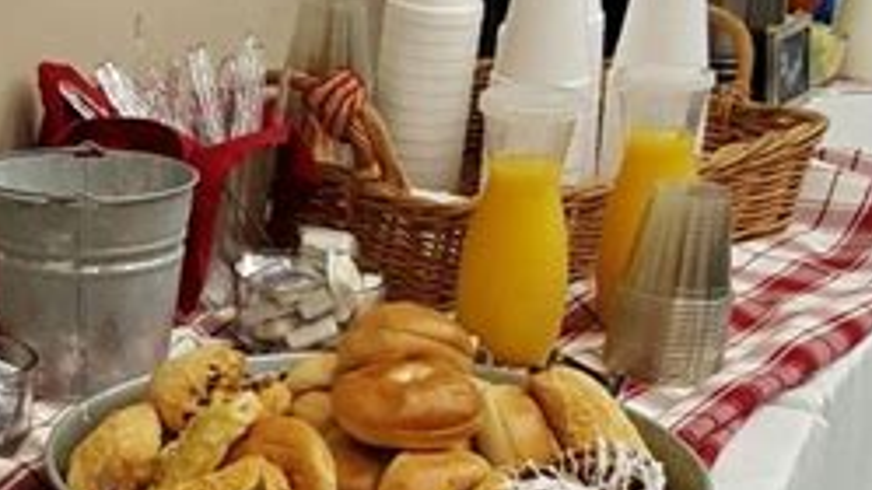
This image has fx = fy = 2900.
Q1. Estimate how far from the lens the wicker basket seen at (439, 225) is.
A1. Roughly 224.2 centimetres.

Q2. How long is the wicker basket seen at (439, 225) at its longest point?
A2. Looks like 42.8 centimetres.

